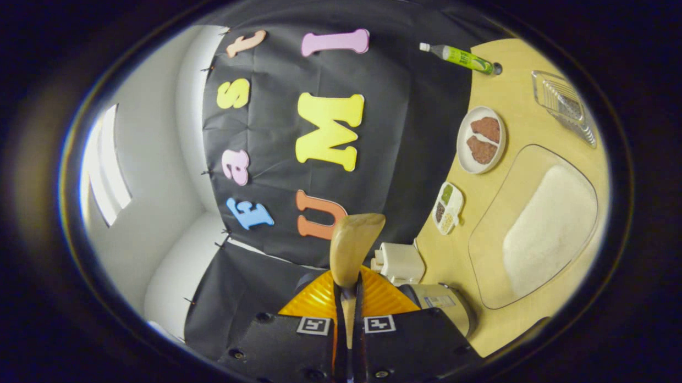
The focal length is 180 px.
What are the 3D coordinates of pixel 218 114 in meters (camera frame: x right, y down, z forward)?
(-0.675, -0.488, 0.718)

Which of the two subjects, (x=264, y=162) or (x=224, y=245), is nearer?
(x=264, y=162)

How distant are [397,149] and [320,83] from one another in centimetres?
42.6

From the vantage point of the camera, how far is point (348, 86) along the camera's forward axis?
0.56 m

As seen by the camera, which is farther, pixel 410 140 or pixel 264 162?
pixel 264 162

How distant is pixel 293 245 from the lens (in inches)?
39.71

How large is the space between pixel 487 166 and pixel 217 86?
126.1cm

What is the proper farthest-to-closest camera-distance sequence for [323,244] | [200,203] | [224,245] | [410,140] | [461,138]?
[200,203] → [224,245] → [323,244] → [410,140] → [461,138]

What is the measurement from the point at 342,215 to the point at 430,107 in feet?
2.16

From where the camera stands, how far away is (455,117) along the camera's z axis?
0.51m

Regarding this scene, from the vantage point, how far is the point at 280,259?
41.04 inches

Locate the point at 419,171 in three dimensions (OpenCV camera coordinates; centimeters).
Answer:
(31.0, -9.3, 65.3)

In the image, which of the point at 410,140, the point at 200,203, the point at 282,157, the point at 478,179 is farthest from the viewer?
the point at 200,203

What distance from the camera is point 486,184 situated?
0.36 metres

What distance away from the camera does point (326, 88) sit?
584 mm

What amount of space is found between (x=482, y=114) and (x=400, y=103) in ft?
0.99

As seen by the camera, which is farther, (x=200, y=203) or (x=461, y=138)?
(x=200, y=203)

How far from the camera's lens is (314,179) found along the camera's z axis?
0.80 m

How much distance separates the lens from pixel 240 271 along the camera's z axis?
0.96m

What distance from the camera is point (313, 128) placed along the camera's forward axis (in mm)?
691

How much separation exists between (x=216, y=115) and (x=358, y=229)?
107.7 centimetres

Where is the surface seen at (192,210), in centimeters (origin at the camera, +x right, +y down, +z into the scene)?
(-196.6, 25.9, 171.8)

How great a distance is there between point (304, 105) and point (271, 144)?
10.26 inches
